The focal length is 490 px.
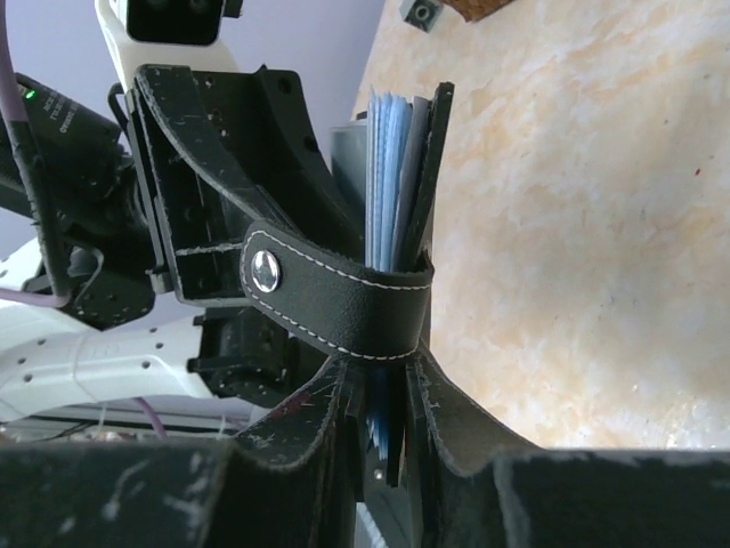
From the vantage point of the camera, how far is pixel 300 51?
69.9 cm

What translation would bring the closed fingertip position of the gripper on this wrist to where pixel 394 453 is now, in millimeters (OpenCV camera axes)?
(1, 25, -22)

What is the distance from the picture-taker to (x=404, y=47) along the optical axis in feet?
1.909

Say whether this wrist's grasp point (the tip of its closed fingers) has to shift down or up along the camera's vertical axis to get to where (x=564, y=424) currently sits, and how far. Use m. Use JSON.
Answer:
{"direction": "down", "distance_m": 0.062}

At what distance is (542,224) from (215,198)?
0.206 meters

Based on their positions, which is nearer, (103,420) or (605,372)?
(605,372)

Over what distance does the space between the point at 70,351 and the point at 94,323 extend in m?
0.129

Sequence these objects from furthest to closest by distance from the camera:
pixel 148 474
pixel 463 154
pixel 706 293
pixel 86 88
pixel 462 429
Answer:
pixel 86 88 > pixel 463 154 > pixel 706 293 > pixel 462 429 > pixel 148 474

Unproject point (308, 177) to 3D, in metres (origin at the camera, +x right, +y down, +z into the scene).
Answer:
(-0.024, -0.042, 0.215)

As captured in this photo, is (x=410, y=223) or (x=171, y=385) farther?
(x=171, y=385)

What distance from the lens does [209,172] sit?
190 millimetres

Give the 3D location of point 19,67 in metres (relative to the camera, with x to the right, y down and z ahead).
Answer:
(-0.407, -0.243, 0.607)

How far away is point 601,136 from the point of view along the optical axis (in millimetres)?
283

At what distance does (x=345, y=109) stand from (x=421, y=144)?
66.2cm

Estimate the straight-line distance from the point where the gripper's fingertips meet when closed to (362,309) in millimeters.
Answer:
43

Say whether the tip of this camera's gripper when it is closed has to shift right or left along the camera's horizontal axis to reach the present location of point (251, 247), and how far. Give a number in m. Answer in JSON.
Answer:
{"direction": "left", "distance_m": 0.033}

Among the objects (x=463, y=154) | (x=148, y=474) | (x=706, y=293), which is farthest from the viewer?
(x=463, y=154)

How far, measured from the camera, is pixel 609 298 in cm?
25.5

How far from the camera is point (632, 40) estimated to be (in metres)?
0.275

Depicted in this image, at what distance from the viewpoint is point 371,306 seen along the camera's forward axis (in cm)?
10.8

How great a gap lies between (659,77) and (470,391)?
0.743 feet

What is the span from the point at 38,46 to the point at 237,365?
47.7 cm

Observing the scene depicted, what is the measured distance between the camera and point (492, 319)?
34.1cm

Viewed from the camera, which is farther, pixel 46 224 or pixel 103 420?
pixel 103 420

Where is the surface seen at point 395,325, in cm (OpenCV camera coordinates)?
(0.7, 1.2, 11.1)

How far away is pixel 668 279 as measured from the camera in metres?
0.227

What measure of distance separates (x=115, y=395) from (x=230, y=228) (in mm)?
332
